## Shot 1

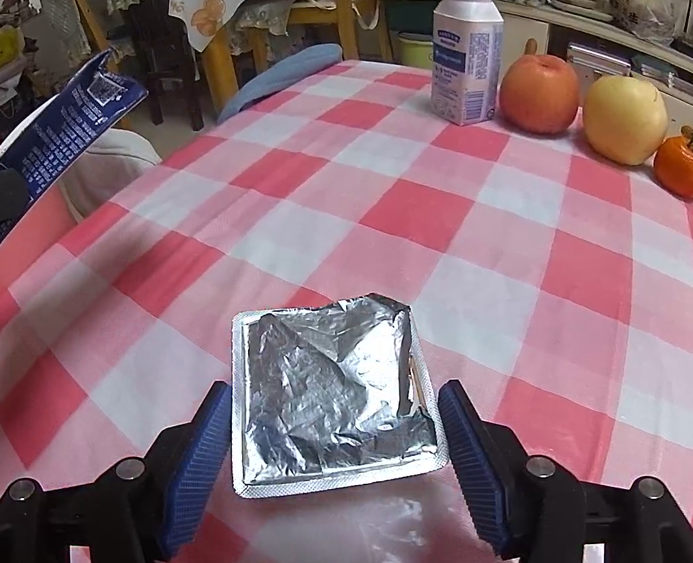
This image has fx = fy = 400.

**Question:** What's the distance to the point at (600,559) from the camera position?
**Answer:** 100 mm

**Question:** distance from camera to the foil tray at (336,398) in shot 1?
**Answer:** 112 mm

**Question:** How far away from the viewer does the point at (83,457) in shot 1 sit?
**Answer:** 142 mm

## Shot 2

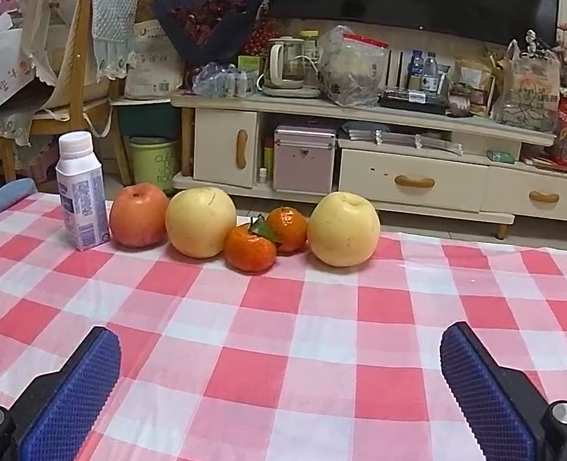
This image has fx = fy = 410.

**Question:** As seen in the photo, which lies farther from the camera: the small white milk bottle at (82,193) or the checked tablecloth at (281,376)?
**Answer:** the small white milk bottle

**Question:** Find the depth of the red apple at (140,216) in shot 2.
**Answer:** 444 mm

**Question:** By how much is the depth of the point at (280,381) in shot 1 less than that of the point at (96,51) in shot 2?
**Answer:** 1116 mm

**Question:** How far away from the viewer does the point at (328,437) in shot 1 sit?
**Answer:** 106 mm

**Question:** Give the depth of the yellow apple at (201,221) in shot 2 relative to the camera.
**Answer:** 427 mm

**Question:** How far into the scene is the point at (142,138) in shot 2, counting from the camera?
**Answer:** 1621 mm

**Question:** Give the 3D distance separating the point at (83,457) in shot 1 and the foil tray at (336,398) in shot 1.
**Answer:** 131 mm

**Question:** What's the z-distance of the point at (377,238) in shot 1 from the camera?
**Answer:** 227 mm

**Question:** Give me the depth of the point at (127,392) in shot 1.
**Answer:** 166 mm

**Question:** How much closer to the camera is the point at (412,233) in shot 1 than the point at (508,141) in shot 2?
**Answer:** 1124 mm

